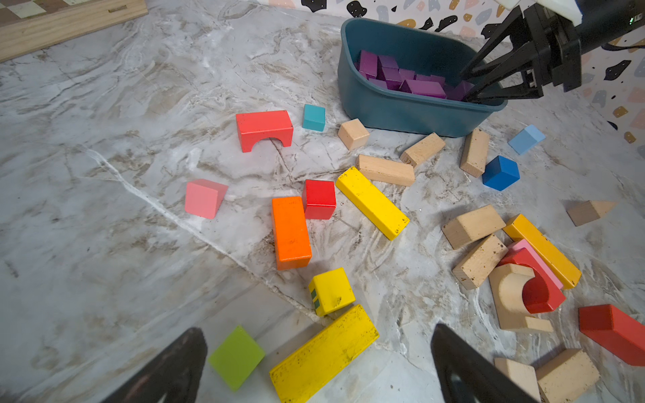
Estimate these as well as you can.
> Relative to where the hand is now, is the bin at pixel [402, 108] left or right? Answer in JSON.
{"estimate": "right"}
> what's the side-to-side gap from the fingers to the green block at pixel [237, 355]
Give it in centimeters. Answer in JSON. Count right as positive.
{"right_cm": -6.0}
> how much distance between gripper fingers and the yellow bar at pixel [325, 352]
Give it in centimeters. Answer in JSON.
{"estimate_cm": 9.6}
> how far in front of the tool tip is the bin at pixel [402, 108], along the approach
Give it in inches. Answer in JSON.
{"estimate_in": 10.0}
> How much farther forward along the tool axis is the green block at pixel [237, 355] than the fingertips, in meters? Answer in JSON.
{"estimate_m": 0.040}
